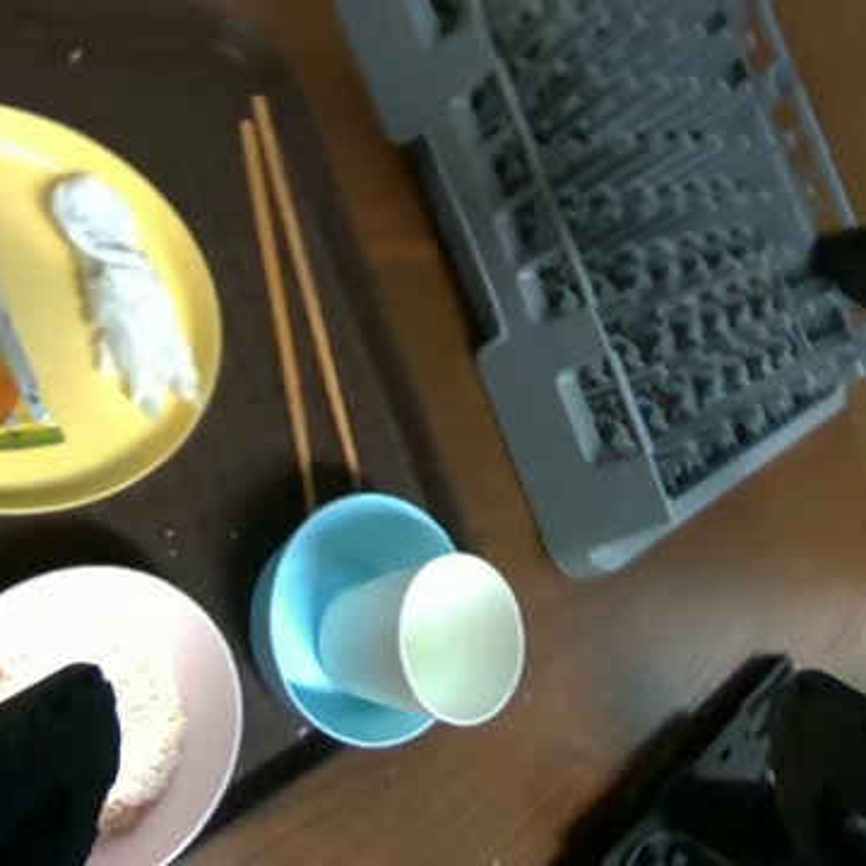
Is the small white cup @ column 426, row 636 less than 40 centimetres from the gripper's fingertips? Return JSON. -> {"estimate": true}
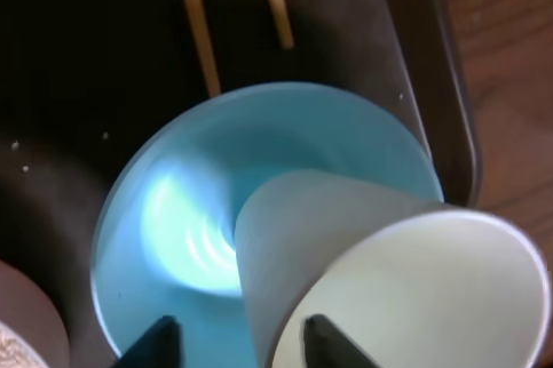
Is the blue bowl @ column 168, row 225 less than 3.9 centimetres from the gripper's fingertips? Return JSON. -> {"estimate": false}
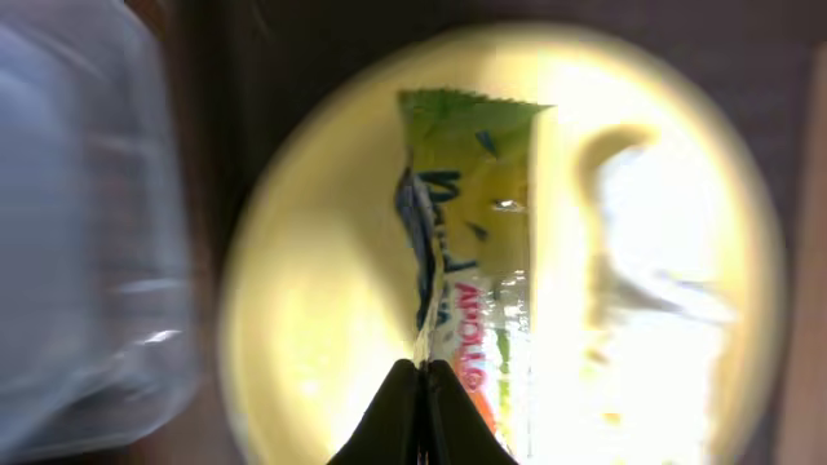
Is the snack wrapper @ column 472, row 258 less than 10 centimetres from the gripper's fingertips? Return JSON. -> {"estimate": true}
